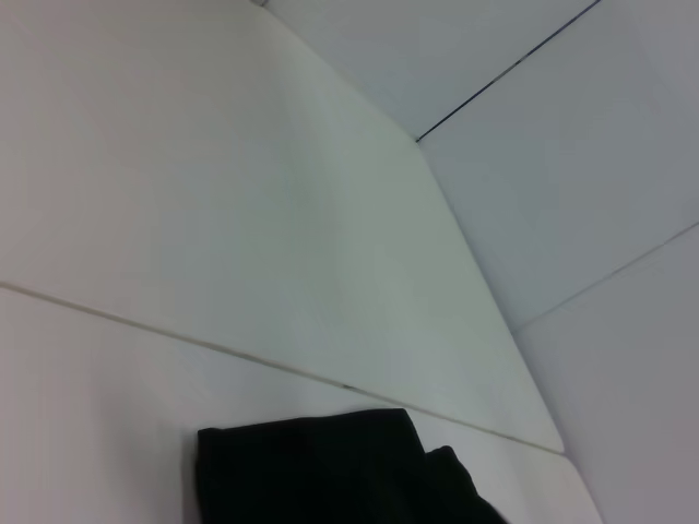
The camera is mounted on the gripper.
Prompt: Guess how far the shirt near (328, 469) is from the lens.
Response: Approx. 41.8 cm

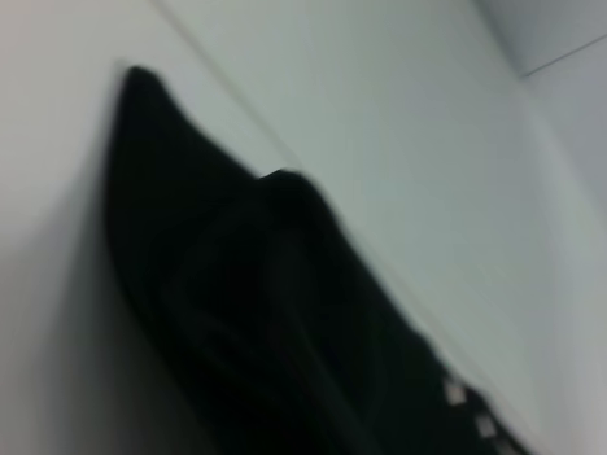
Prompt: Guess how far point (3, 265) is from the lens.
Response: Approx. 20.3 cm

